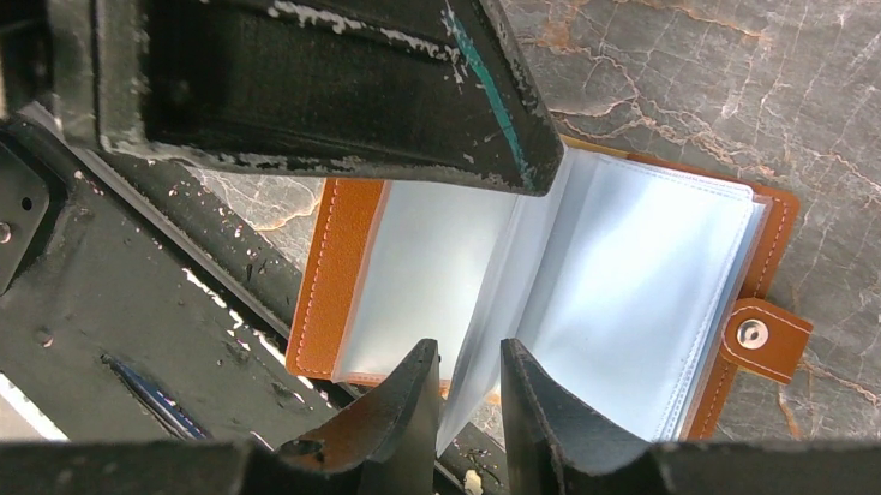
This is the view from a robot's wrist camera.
<question>The card holder located at [453, 269]: how far in front of the fingers, along the direction the hand points?</question>
<answer>32 mm.</answer>
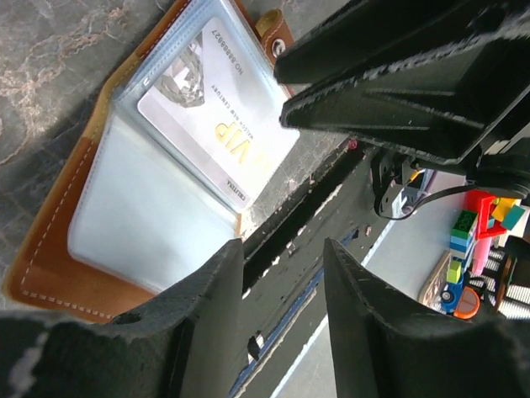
<question>The white credit card located at [214, 100]: how far in front of the fingers, along the direction the hand points?</question>
<answer>63 mm.</answer>
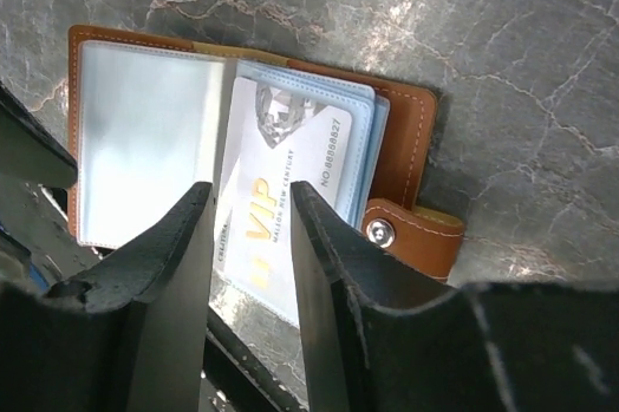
<question>The white credit card located at [288, 145]: how far in front of the fingers, along the direction the hand points?</question>
<answer>34 mm.</answer>
